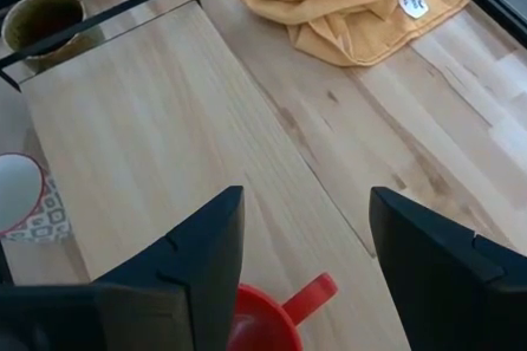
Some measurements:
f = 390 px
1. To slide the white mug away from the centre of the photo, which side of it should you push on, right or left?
right
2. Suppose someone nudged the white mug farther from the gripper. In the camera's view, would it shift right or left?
left
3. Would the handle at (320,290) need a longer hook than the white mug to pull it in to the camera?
no
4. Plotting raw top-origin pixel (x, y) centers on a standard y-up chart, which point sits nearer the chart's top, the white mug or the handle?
the handle
